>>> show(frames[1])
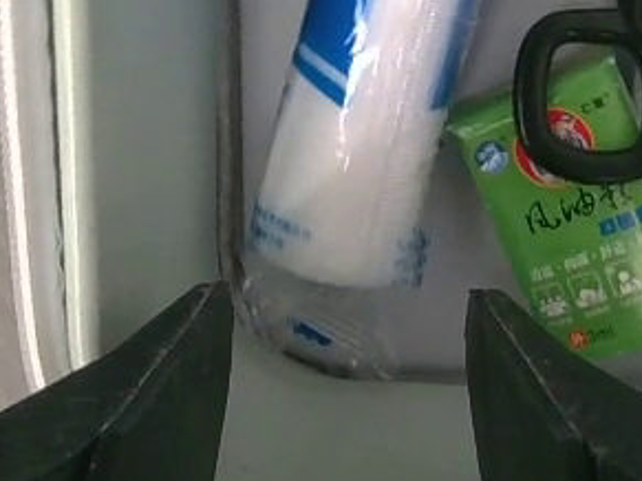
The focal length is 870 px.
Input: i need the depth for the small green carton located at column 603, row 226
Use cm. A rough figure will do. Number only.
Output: 17
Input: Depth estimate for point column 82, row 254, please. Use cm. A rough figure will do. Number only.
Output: 13
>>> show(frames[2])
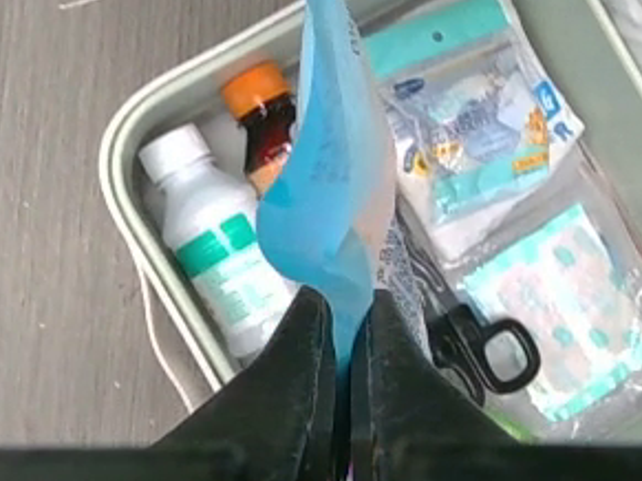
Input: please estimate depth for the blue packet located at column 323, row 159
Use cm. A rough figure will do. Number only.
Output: 12
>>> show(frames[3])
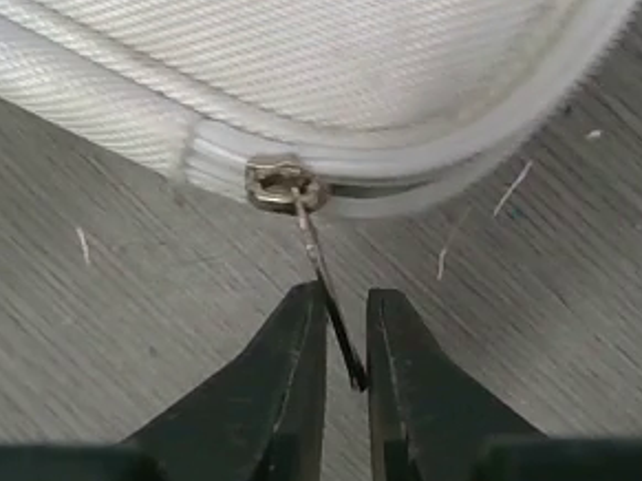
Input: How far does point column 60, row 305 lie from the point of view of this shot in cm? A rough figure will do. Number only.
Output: 24
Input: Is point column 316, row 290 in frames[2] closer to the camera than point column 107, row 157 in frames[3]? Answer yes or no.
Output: Yes
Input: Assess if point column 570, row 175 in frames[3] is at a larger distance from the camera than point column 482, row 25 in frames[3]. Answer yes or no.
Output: Yes
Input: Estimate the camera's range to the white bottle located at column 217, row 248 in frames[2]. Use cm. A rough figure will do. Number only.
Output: 37
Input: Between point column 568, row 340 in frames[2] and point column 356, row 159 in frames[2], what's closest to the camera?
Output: point column 356, row 159 in frames[2]
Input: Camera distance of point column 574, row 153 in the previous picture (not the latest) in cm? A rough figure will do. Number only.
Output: 42
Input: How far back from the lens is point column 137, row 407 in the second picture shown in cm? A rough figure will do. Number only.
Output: 41
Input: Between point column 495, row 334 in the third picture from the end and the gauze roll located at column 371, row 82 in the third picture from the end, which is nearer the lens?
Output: point column 495, row 334 in the third picture from the end
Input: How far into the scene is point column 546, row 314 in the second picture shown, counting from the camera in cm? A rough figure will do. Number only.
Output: 41
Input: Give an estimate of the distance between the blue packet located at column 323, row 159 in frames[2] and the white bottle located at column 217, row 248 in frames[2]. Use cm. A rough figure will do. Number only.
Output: 25
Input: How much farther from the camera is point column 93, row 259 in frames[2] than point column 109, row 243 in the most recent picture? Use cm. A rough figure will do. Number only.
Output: 18
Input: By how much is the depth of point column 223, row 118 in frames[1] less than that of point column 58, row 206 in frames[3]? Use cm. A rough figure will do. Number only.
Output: 4
